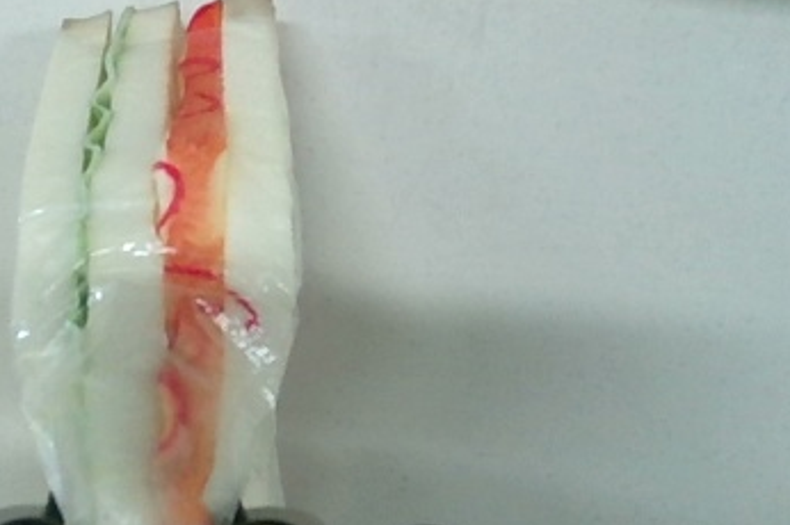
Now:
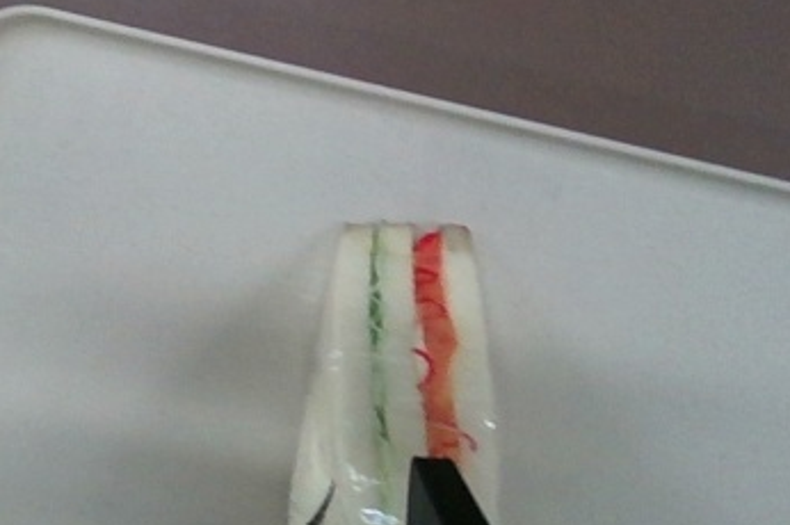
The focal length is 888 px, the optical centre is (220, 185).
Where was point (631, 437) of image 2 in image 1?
[631, 380]
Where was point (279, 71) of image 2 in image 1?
out of view
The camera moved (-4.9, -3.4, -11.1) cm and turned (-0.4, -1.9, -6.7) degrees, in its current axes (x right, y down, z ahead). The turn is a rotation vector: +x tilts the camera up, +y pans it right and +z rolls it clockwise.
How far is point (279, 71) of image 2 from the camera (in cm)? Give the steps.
Match in image 1: out of view, so can't triangulate
Depth by eye: about 33.0 cm
